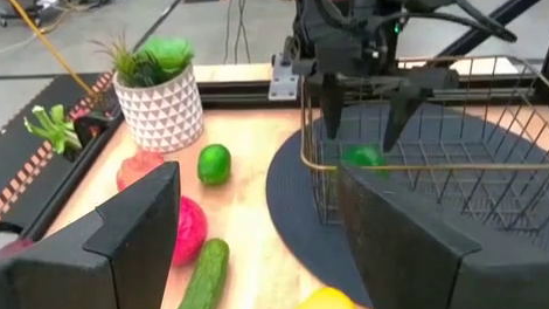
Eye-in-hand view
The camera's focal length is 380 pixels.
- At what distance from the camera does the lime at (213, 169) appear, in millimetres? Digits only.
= 529
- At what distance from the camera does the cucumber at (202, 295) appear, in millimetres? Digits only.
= 377
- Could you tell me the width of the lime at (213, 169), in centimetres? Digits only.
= 4.6
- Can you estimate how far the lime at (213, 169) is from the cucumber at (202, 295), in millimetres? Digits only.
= 185
